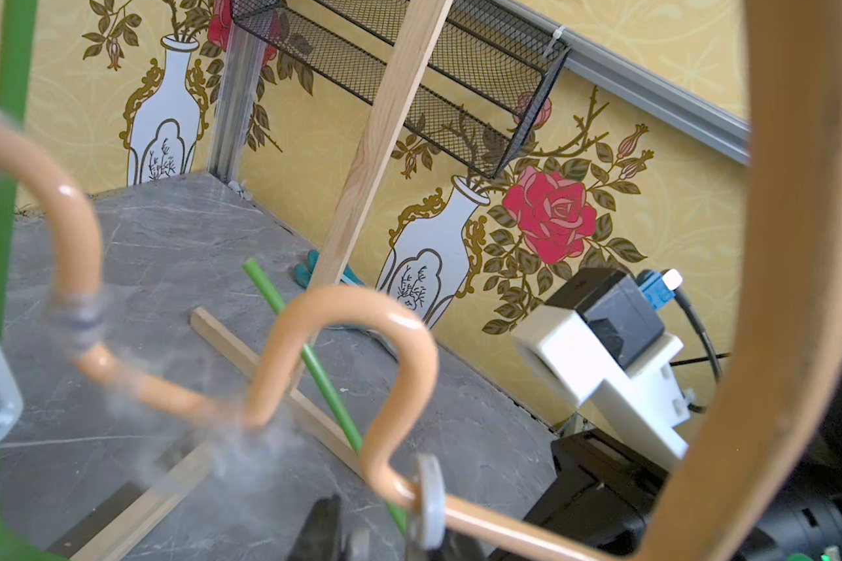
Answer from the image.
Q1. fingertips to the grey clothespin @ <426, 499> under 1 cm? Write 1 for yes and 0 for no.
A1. 0

